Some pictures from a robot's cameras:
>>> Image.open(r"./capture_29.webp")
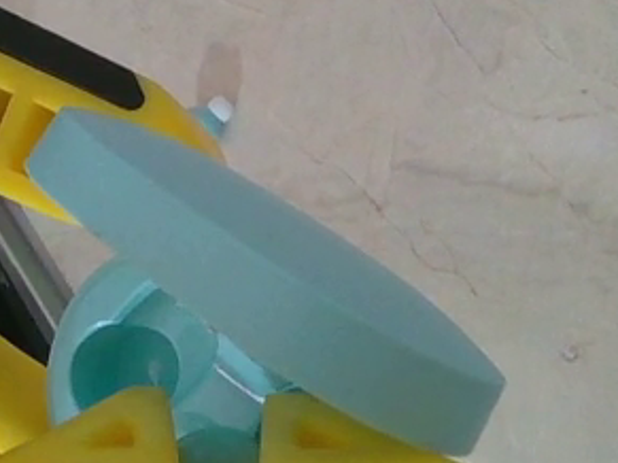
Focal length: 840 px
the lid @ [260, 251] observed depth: 8 cm
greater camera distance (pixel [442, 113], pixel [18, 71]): pixel [442, 113]
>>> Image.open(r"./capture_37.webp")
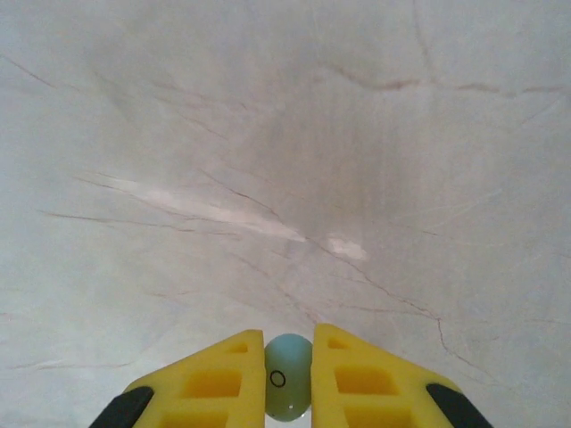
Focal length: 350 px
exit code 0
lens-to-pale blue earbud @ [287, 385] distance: 8 cm
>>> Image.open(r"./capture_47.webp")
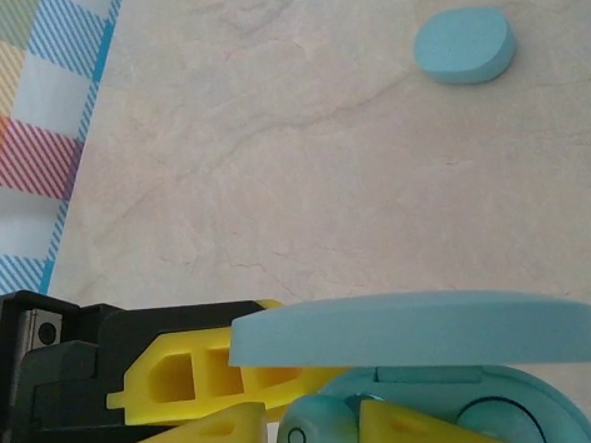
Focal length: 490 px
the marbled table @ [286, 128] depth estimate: 41 cm
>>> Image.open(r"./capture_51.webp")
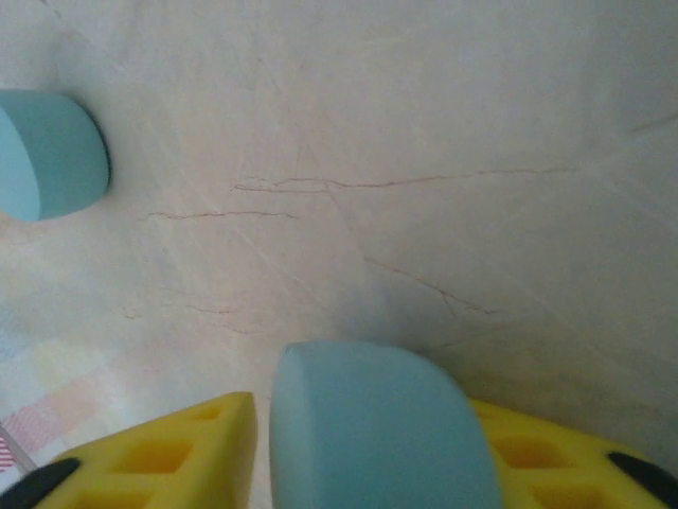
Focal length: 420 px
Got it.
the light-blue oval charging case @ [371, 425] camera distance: 6 cm
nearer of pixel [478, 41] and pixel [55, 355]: pixel [478, 41]
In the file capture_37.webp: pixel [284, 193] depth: 12 cm
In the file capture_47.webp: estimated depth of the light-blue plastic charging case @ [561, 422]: 8 cm
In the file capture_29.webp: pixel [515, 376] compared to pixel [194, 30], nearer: pixel [515, 376]
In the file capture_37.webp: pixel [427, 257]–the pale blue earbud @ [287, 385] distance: 7 cm
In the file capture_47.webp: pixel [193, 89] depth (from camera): 51 cm
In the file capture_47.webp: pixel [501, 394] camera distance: 8 cm
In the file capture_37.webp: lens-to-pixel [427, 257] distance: 12 cm
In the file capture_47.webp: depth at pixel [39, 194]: 67 cm
